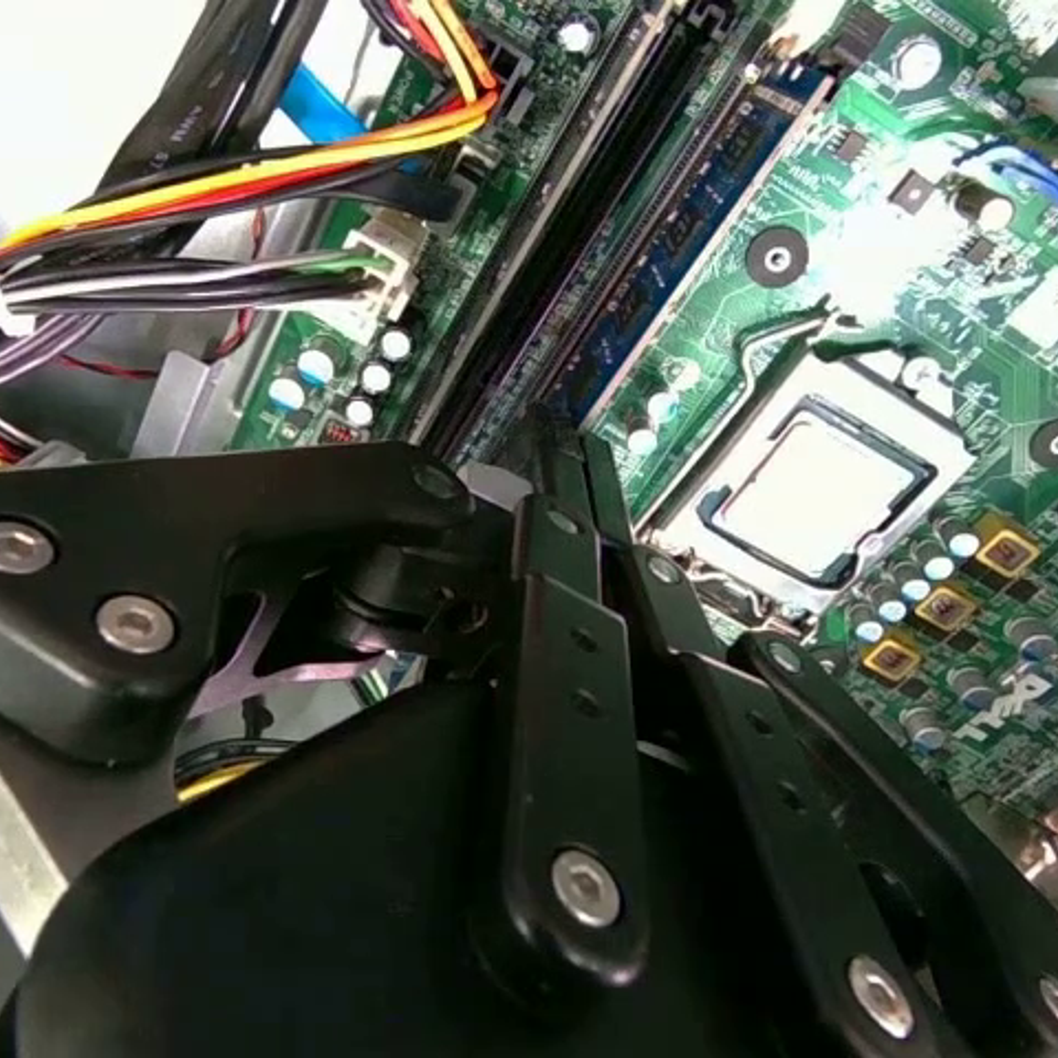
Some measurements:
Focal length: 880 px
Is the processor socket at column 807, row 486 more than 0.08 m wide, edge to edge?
Nope
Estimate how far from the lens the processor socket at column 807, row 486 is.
It's about 18.9 cm away.
